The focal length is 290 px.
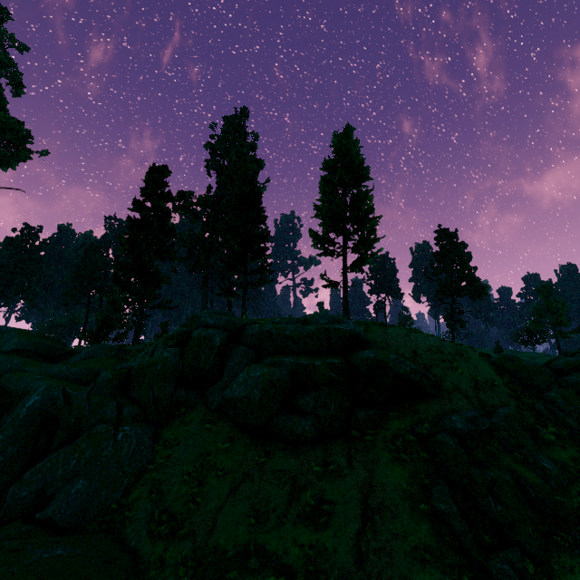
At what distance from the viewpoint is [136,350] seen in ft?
64.8

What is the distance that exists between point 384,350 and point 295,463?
5.22m

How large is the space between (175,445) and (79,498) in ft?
11.1

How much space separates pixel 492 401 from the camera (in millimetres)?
11094

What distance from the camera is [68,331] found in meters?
61.0

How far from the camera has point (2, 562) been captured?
6.52 m

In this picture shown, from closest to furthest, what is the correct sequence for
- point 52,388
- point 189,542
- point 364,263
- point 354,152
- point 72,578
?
point 72,578 < point 189,542 < point 52,388 < point 364,263 < point 354,152

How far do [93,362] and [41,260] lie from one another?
64432 millimetres

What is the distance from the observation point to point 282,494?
8.84 metres

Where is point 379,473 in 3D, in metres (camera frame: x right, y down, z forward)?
(2.72, 5.58, 8.82)

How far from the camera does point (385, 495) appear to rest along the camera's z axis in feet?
27.3

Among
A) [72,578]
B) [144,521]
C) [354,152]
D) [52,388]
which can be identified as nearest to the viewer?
[72,578]

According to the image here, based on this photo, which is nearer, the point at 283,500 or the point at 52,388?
the point at 283,500

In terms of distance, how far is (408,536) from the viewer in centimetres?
752

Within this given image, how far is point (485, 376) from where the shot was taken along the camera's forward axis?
1238 centimetres

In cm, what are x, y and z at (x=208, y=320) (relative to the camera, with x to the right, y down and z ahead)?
(-411, 154, 1471)

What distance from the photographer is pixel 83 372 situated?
50.2 feet

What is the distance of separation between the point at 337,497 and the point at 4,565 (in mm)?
7991

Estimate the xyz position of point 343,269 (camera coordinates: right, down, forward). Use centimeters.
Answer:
(375, -142, 2019)

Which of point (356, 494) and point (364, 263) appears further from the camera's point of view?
point (364, 263)

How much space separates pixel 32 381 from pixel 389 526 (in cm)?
1627

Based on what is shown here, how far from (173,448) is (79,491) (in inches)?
130

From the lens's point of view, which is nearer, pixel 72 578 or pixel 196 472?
pixel 72 578
